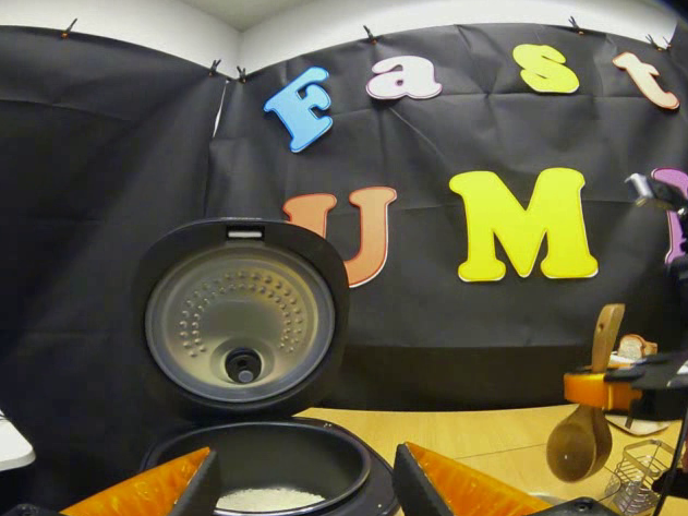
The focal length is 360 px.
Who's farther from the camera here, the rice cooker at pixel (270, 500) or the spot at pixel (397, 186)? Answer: the spot at pixel (397, 186)
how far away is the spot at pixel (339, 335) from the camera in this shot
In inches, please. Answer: 14.0 in
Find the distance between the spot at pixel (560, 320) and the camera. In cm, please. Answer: 64.1 cm
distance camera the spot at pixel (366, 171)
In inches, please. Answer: 35.1 in
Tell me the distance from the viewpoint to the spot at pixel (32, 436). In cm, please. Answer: 49.4 cm
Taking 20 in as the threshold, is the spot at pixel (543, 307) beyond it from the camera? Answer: yes
